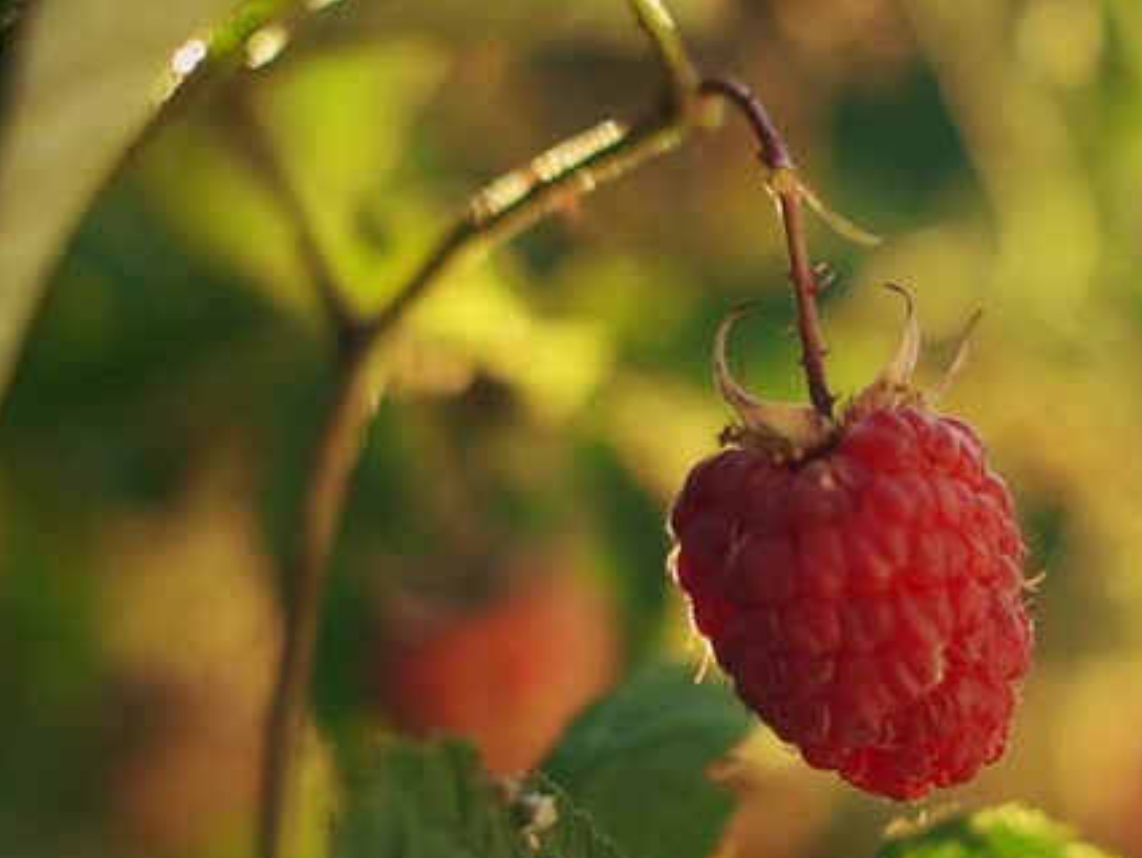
Query: the depth at the ripe red raspberry at column 859, row 583? (in centimetres) No need to be exact. Write numbers in words.
Result: twenty centimetres
Query: the depth at the thin fruit stem at column 794, row 231? (in centimetres) No need to be exact. Write numbers in words.
Result: nineteen centimetres
Query: the depth at the spot at column 773, row 553? (in centimetres) No need to be exact. Write numbers in words.
Result: twenty centimetres
